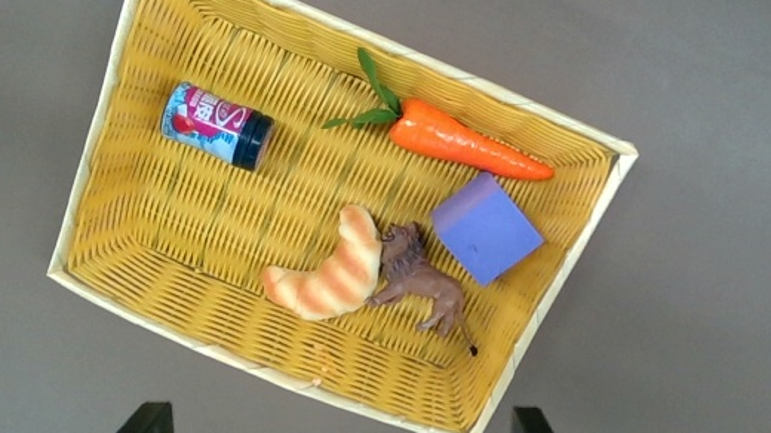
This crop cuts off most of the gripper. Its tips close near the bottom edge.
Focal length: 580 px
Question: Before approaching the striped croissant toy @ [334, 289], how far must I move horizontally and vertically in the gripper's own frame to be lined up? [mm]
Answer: 30 mm to the left, 45 mm down

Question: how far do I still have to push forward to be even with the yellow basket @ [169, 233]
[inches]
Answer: about 14.0 in

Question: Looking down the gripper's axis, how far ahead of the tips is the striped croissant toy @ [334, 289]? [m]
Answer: about 0.321 m

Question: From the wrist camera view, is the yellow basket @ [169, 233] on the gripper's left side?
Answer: yes

